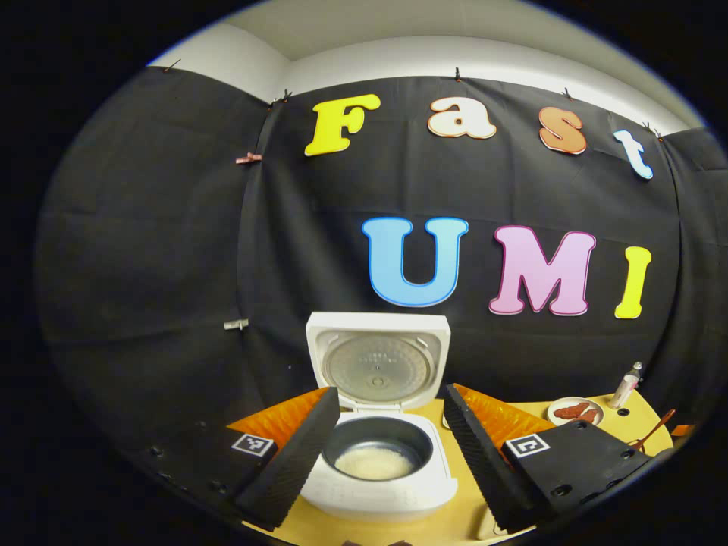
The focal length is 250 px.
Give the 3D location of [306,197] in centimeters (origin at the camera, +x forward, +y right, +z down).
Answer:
(80.9, -20.8, -30.3)

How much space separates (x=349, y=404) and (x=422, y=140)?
0.853 m

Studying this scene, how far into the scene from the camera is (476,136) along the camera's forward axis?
598mm

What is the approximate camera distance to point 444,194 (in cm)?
64.5

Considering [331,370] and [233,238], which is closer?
[331,370]

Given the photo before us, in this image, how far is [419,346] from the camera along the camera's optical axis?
37.1 centimetres

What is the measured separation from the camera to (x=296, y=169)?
0.817m

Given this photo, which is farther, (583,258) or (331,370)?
(583,258)

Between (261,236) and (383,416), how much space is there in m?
0.765

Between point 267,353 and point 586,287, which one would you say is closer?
point 586,287

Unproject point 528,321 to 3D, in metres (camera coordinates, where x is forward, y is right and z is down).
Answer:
(0.559, 0.464, 0.155)

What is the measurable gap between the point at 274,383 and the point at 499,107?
1.470 m

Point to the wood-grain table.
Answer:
[641, 421]

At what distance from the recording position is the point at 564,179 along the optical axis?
1.641ft

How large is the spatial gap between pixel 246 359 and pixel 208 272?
402 mm

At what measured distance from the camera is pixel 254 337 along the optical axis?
2.732ft

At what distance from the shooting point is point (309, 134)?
2.641ft

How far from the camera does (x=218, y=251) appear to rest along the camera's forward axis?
0.750m
